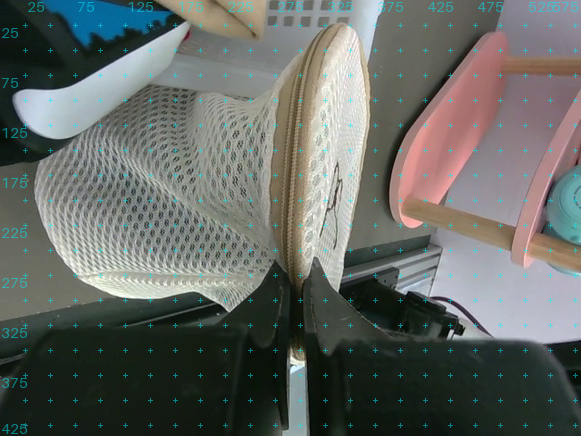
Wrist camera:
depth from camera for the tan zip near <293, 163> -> 4.5 in
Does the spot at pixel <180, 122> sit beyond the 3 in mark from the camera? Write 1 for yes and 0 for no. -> 1
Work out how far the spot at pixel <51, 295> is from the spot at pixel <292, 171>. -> 8.6 in
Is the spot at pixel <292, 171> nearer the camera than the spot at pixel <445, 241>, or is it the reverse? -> The spot at pixel <292, 171>
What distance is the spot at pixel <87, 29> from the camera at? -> 3.9 in
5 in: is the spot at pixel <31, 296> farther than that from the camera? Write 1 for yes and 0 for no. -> 1
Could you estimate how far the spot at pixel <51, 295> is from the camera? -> 9.4 in
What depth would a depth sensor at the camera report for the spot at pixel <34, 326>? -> 9.8 in
